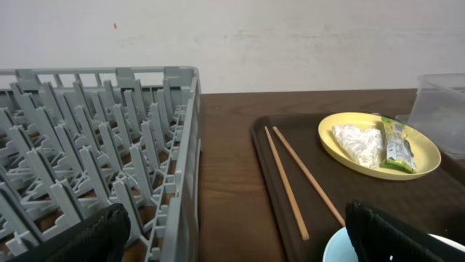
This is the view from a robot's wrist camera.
With 5 inches more along my pointing direction, would I still be short of the yellow plate at 426,159? Return a boolean.
=> true
How far is the dish rack at 86,131 from my fingertips (inches)?
=> roughly 13.5 inches
Determine the left-right offset of the yellow plate at 426,159 from the fingertips. Give it in inches.
=> Just about 11.9 inches right.
